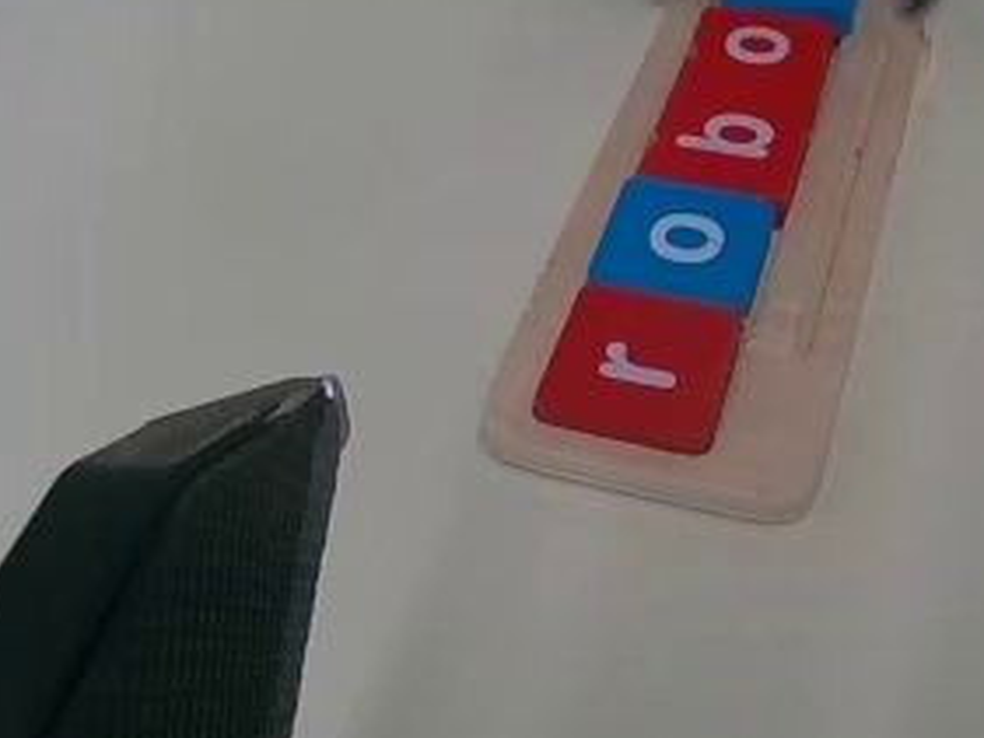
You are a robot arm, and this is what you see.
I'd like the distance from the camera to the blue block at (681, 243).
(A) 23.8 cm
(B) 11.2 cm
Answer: (A) 23.8 cm
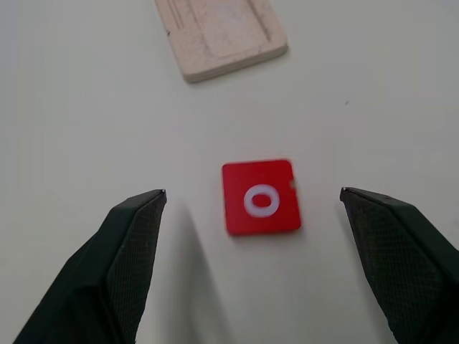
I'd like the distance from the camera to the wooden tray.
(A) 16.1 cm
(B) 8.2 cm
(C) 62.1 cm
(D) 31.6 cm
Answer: (A) 16.1 cm
